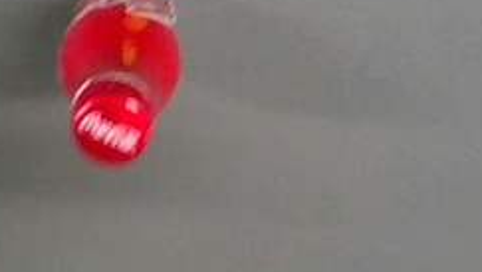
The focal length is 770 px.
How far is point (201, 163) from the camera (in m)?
0.455
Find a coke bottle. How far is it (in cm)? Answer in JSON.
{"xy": [120, 46], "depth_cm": 29.6}
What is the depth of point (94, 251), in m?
0.470
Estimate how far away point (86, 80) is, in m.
0.268
